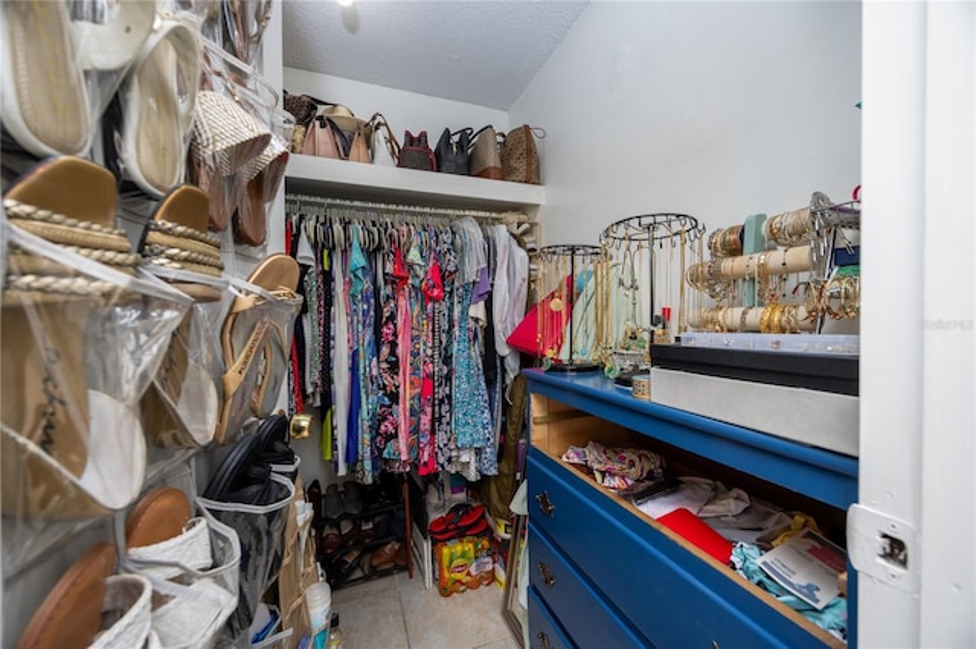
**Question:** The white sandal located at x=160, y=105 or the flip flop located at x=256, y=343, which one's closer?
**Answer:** Pretty sure it's the white sandal.

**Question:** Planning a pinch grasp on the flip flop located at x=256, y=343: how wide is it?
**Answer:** Somewhere near 9.7 centimetres.

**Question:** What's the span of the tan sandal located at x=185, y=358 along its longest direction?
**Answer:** Best guess, 28.6 centimetres.

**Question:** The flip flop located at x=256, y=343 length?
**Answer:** It's about 27.5 centimetres long.

